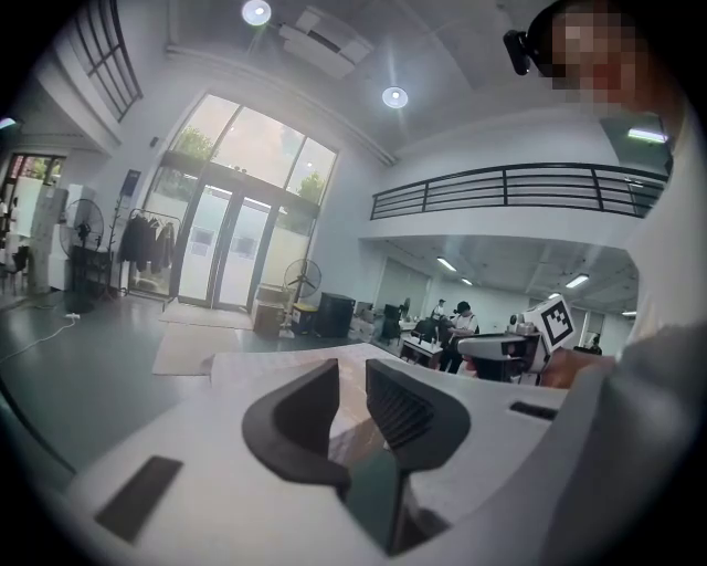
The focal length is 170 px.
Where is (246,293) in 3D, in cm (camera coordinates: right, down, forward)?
(-219.5, 29.2, 319.2)

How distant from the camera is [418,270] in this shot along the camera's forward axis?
6216mm

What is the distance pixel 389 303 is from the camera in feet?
17.845

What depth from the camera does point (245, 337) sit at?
2.268 m

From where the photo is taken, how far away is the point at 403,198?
356.8cm

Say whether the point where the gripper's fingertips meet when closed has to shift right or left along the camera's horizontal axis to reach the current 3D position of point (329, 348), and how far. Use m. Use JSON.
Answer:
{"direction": "left", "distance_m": 0.157}

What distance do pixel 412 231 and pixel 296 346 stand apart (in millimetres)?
2949

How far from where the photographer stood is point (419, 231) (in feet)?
9.539

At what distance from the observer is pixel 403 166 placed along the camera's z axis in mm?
3838

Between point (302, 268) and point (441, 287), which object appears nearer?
point (302, 268)

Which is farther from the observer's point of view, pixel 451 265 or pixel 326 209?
pixel 451 265

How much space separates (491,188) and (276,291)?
4322 mm

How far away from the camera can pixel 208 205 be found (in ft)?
7.913

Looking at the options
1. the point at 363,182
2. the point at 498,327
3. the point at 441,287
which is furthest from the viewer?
the point at 441,287

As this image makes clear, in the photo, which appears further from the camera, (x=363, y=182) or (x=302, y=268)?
(x=363, y=182)

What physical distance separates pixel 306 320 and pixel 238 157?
11.759 ft

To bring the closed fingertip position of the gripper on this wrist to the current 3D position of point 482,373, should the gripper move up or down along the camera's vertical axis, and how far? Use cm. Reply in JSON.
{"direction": "down", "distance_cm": 10.4}

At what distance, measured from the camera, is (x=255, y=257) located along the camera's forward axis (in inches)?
125.14

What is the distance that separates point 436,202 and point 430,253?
2.210m

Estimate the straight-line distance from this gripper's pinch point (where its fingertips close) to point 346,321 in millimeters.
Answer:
3503

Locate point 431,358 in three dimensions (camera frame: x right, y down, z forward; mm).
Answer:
(1286, 1257, 2343)

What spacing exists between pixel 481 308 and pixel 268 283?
7245 mm

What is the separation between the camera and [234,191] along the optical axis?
2662 mm

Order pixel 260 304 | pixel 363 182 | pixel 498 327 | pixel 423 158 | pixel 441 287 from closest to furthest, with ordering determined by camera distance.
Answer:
pixel 260 304 → pixel 423 158 → pixel 363 182 → pixel 498 327 → pixel 441 287

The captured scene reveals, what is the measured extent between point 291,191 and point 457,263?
4.972m

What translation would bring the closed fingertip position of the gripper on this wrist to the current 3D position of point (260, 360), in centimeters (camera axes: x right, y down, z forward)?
(-46.8, 36.1, 62.8)

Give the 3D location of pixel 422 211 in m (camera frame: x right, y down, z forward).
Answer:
(1.423, -1.346, 2.994)
